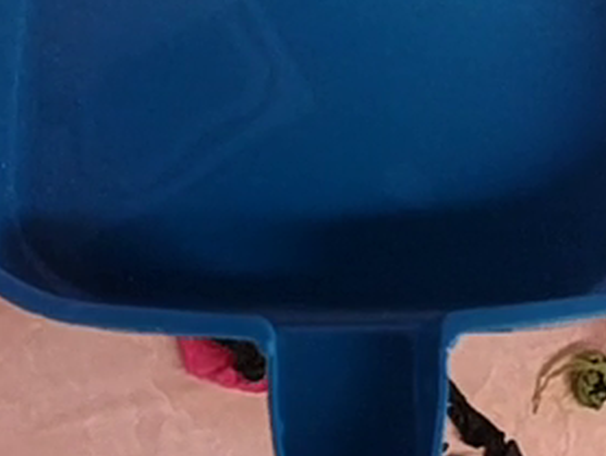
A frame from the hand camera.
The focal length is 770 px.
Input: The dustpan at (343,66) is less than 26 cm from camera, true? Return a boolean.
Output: true
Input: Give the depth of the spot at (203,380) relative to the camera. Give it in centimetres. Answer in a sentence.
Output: Looking through the camera, the spot at (203,380) is about 38.4 cm away.
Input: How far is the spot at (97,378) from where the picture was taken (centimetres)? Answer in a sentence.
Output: The distance between the lens and the spot at (97,378) is 36.3 cm.
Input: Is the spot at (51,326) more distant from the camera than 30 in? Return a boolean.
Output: false
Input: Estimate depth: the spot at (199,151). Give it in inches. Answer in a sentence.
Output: In this image, the depth of the spot at (199,151) is roughly 4.7 in.
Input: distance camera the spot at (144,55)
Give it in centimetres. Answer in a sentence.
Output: The spot at (144,55) appears at a camera distance of 12.3 cm.
